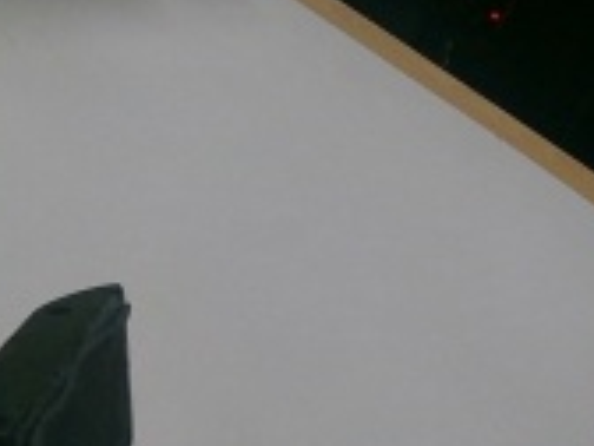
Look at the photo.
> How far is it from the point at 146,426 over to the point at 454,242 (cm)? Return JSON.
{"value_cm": 18.5}
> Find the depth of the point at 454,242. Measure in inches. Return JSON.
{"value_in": 13.8}
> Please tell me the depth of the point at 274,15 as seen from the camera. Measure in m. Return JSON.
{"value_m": 0.499}
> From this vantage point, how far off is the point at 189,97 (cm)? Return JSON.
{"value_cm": 37.5}
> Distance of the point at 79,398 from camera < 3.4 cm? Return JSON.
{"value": false}
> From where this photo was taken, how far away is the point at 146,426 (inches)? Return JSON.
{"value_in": 8.3}
